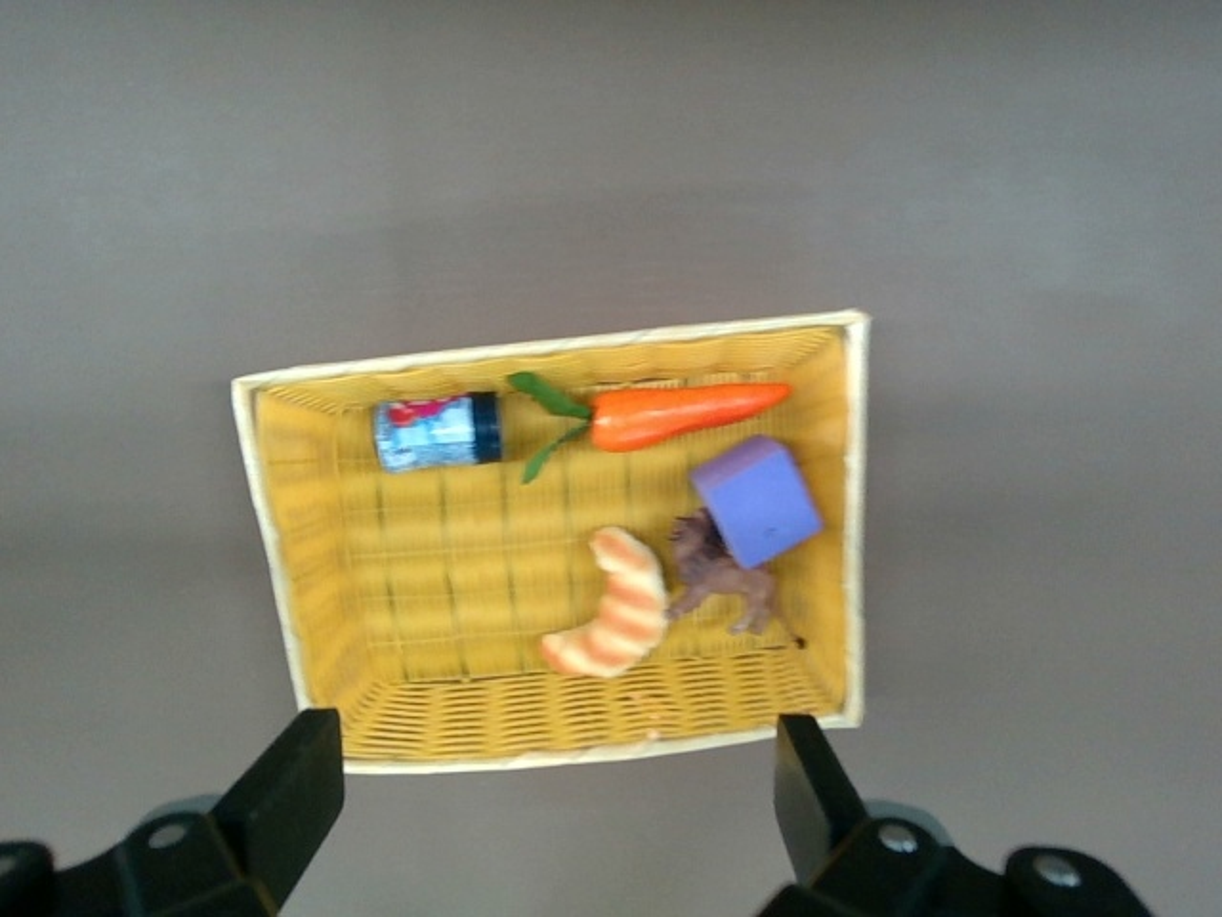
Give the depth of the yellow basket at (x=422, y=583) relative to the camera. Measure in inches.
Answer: 21.3 inches from the camera.
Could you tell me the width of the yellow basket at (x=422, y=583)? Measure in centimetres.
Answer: That'd be about 38.2 centimetres.
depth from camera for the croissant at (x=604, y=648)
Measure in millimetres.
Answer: I'd estimate 526 millimetres.
